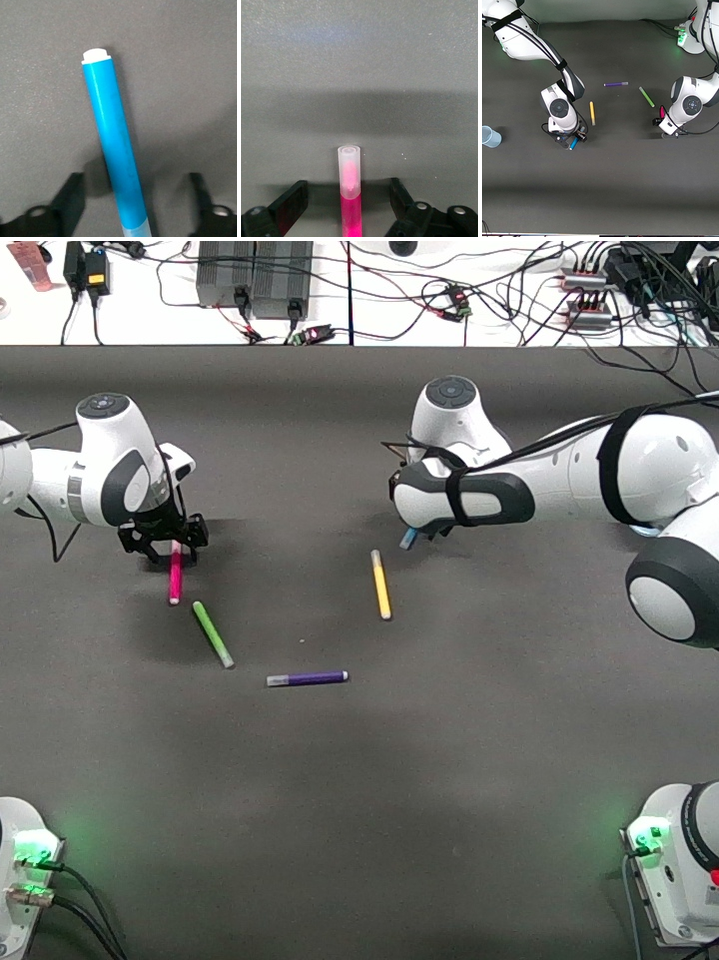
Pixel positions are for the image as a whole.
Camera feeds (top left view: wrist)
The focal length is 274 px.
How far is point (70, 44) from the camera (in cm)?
14.6
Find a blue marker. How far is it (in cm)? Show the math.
Location: (108, 123)
Edge pixels: (105, 159), (133, 152)
Size in the image = √((133 − 105)² + (159 − 152)²) = 29 px
Actual size ≈ 1.5 cm
Depth = focal length × actual size ÷ size in the image = 274 × 1.5 ÷ 29 = 14.2 cm
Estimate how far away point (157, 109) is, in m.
0.15
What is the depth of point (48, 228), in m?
0.10
